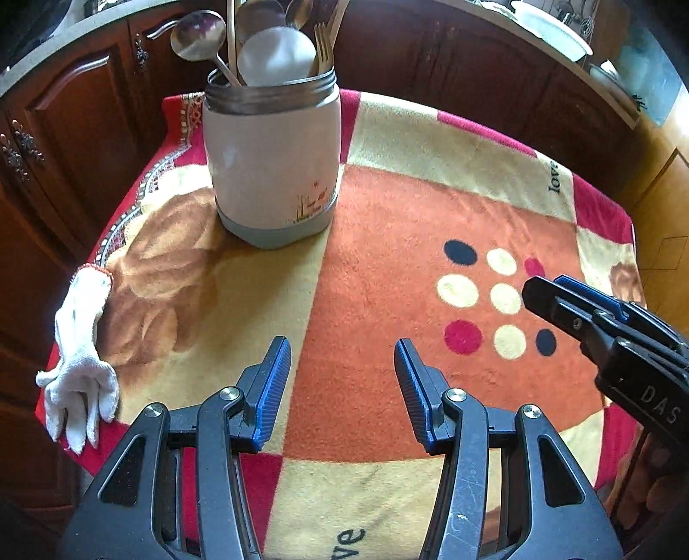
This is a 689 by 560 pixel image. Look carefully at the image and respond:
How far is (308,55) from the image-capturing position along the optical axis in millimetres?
134

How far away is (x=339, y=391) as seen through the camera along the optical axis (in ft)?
0.533

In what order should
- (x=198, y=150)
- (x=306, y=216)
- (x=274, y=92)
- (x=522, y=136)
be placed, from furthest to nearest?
(x=522, y=136) > (x=198, y=150) > (x=306, y=216) > (x=274, y=92)

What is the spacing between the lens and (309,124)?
0.429 feet

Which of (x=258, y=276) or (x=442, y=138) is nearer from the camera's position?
(x=258, y=276)

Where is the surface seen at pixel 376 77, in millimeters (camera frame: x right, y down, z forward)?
(125, -719, 723)

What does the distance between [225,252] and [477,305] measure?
0.214 metres

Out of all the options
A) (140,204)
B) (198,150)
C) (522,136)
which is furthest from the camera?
(522,136)

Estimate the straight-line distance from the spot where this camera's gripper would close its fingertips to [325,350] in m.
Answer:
0.046

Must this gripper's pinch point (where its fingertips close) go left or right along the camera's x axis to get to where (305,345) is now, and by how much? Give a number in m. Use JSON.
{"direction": "left", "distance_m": 0.024}

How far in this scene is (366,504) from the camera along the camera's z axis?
12.6cm

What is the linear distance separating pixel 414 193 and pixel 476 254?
3.50 inches

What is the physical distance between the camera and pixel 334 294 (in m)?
0.195

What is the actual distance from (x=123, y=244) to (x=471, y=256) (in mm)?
342

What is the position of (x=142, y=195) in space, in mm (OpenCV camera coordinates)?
(-226, -99, 229)

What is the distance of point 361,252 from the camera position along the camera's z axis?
0.215 meters

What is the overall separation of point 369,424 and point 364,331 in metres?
0.065

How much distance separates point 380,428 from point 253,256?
0.516ft

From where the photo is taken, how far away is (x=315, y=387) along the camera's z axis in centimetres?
16.2

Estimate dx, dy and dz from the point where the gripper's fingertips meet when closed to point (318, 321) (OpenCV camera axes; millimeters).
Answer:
(-15, -8, 53)

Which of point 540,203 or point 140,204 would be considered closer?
point 140,204

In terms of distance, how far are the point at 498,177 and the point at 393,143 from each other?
0.457 feet

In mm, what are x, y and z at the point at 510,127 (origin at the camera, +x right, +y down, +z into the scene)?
(649, -595, 737)

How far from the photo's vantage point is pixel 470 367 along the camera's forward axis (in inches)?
7.03

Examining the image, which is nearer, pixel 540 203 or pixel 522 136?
pixel 540 203

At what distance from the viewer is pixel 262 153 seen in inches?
5.33

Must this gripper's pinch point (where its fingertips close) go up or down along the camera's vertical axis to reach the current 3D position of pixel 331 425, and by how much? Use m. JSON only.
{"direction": "down", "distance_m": 0.056}
